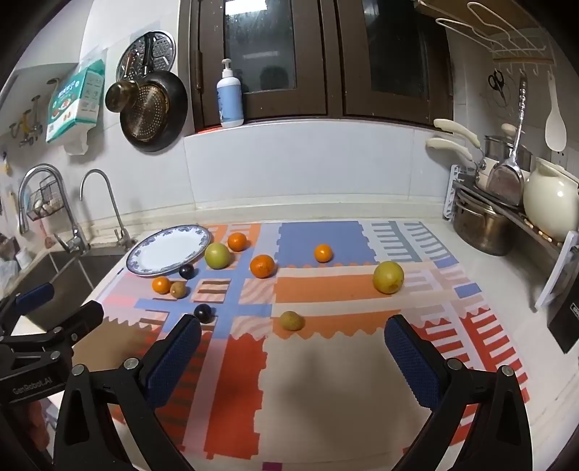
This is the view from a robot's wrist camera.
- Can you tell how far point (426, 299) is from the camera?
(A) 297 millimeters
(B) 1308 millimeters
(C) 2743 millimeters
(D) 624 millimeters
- A
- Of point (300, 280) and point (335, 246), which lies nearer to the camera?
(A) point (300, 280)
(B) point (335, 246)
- A
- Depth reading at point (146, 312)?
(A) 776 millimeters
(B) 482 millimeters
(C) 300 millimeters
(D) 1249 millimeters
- C
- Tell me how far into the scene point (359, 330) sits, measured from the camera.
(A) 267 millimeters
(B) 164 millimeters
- A
